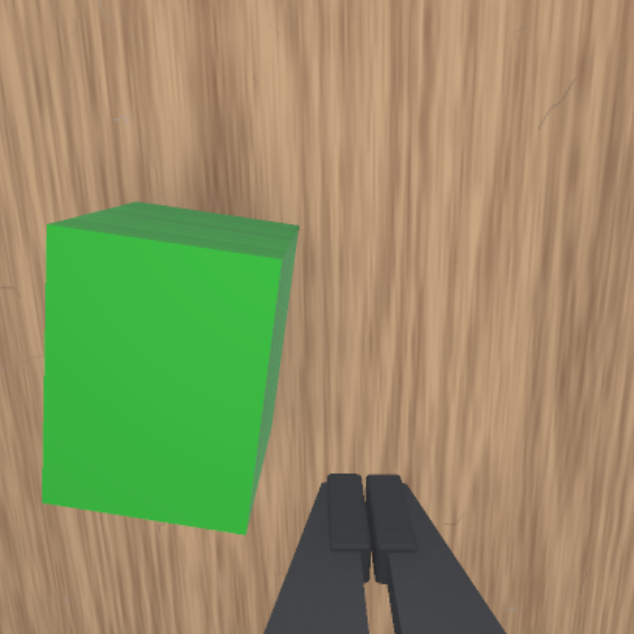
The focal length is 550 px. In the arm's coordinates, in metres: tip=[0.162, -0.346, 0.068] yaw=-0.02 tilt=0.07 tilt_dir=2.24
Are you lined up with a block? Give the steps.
Block: at (162, 362)
Spot straight below the gripper: (351, 331)
Offset right in the image ≈ -0.049 m
Offset up in the image ≈ 0.011 m (measured in the arm's xy plane; from this camera angle, the point appears below the landing spot)
Image right, in the arm's axes = (cos(yaw), sin(yaw)) = (cos(-0.02), sin(-0.02)) = (1.000, -0.020)
Image up, in the arm's axes = (-sin(yaw), cos(yaw)) = (0.020, 1.000)
Move = offset right * image right + offset up * image up = -0.049 * (1.000, -0.020) + 0.011 * (0.020, 1.000) = (-0.049, 0.012) m
New position = tip + move = (0.162, -0.346) + (-0.049, 0.012) = (0.113, -0.334) m
Distance to move = sqrt((-0.049)^2 + 0.012^2) = 0.050 m
Lined up (within 0.02 m)? 0.050 >= 0.02, so no
